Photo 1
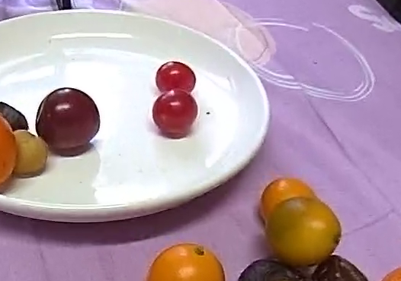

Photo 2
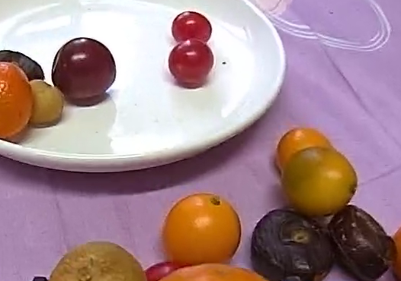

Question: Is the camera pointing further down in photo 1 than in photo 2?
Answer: no

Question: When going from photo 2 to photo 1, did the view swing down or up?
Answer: up

